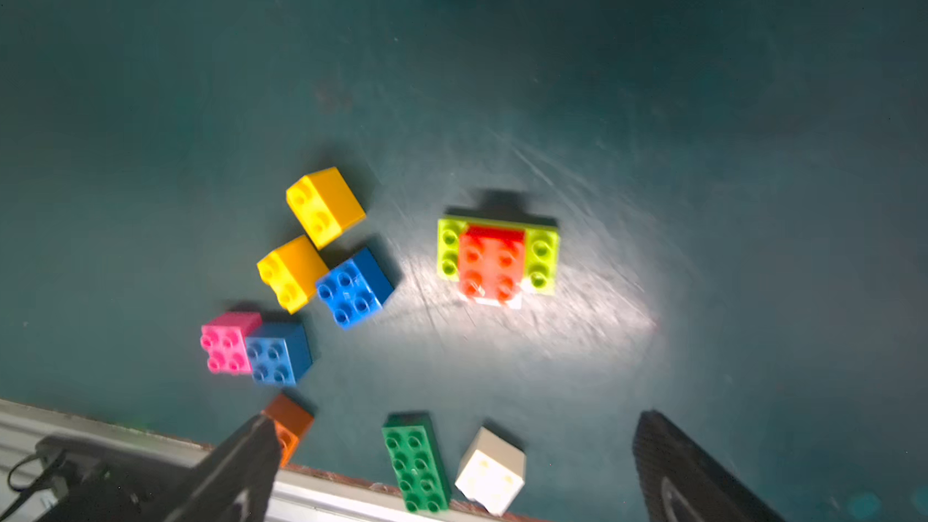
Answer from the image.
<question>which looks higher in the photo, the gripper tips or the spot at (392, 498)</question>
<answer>The gripper tips</answer>
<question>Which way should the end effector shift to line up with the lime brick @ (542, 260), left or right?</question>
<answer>Right</answer>
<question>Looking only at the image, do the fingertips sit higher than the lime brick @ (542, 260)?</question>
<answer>No</answer>
